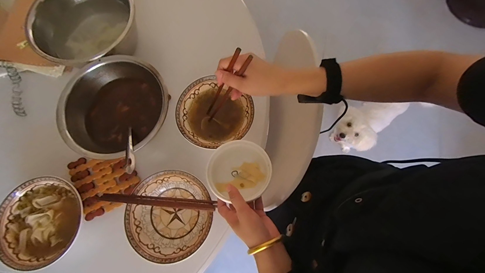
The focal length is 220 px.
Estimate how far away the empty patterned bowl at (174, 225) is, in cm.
47.8
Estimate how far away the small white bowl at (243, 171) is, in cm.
42.0
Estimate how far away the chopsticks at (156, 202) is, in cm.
45.6
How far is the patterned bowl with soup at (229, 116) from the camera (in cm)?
52.5
